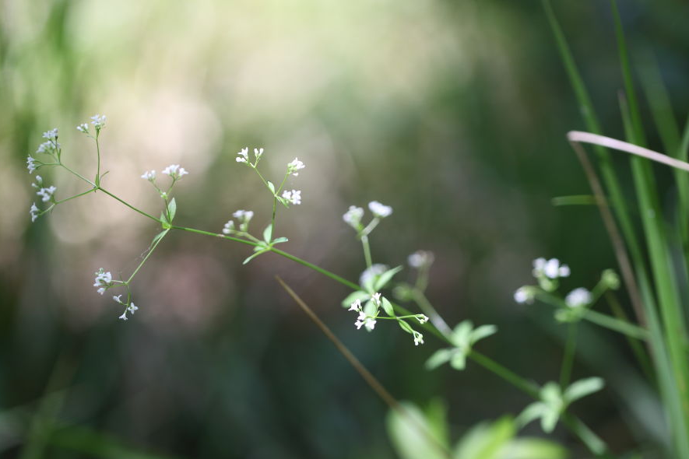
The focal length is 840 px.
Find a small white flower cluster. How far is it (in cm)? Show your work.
Location: (360, 211)
Edges: (344, 221), (393, 208)
Size in the image = sqrt((393 - 344)^2 + (221 - 208)^2) = 51 px
Actual size ≈ 1.3 cm
Depth = focal length * actual size / size in the image = 840 * 1.3 / 51 = 21.4 cm
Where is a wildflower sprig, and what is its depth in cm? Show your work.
Location: (276, 198)
Edges: (246, 263), (263, 148)
Size in the image = sqrt((263 - 246)^2 + (263 - 148)^2) = 116 px
Actual size ≈ 2.7 cm
Depth = focal length * actual size / size in the image = 840 * 2.7 / 116 = 19.6 cm
